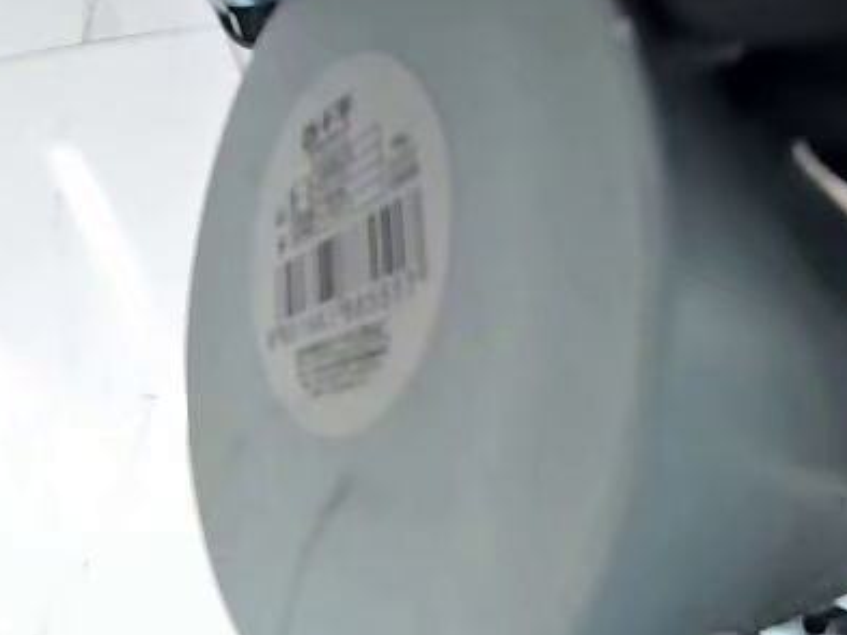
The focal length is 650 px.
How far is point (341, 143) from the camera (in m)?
0.080
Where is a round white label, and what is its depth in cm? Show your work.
Pixel: (358, 188)
Edges: (348, 434), (359, 57)
Size in the image = √((359 - 348)² + (434 - 57)²) = 377 px
Real size ≈ 4.4 cm
Distance from the camera = focal length × real size / size in the image = 650 × 4.4 / 377 = 7.6 cm
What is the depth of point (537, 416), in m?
0.058
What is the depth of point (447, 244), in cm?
6.7
